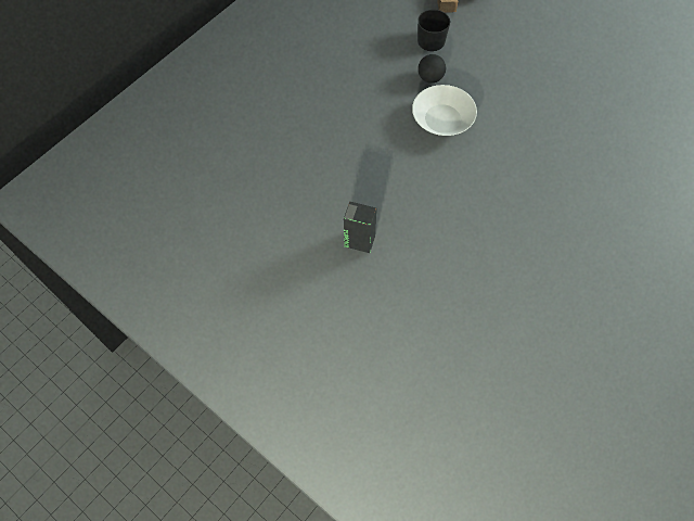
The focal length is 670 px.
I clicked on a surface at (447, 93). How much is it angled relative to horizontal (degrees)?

46

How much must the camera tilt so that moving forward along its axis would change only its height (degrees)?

27

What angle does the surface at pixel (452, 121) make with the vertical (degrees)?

90

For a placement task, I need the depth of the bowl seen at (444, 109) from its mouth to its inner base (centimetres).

2.0

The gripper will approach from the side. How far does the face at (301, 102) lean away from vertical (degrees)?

90

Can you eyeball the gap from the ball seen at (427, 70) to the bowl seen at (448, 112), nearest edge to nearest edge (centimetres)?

1.5

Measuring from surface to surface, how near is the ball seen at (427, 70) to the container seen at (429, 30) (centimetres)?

3.3

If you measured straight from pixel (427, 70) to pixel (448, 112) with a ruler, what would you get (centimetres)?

7.1

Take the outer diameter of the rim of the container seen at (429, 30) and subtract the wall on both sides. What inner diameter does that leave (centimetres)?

4.8

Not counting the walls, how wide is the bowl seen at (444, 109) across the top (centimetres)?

9.2

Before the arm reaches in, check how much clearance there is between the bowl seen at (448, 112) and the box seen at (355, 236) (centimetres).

17.7

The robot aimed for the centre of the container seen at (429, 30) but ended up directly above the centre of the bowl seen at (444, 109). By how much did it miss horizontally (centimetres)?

16.1

